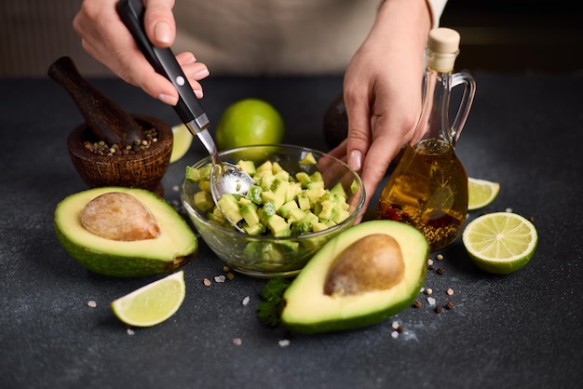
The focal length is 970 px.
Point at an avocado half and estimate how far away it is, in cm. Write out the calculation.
Pixel: (361, 304)
Edges: (283, 321), (428, 245)
Apparent size = sqrt((428 - 283)^2 + (321 - 245)^2) = 164 px
True size ≈ 11.4 cm
Distance = focal length * true size / apparent size = 970 * 11.4 / 164 = 67.4 cm
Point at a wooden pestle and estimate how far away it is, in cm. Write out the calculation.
Pixel: (96, 106)
Edges: (53, 63), (133, 143)
Apparent size = sqrt((133 - 53)^2 + (143 - 63)^2) = 113 px
True size ≈ 9.4 cm
Distance = focal length * true size / apparent size = 970 * 9.4 / 113 = 80.7 cm
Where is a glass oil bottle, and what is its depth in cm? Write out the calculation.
Pixel: (434, 153)
Edges: (430, 248), (449, 30)
Apparent size = sqrt((449 - 430)^2 + (248 - 30)^2) = 219 px
True size ≈ 17.0 cm
Distance = focal length * true size / apparent size = 970 * 17.0 / 219 = 75.3 cm
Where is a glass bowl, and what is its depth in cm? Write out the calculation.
Pixel: (265, 245)
Edges: (208, 245), (357, 174)
Apparent size = sqrt((357 - 208)^2 + (245 - 174)^2) = 165 px
True size ≈ 12.4 cm
Distance = focal length * true size / apparent size = 970 * 12.4 / 165 = 72.9 cm
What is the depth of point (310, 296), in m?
0.669
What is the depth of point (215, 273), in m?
0.752
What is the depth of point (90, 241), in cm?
70.4
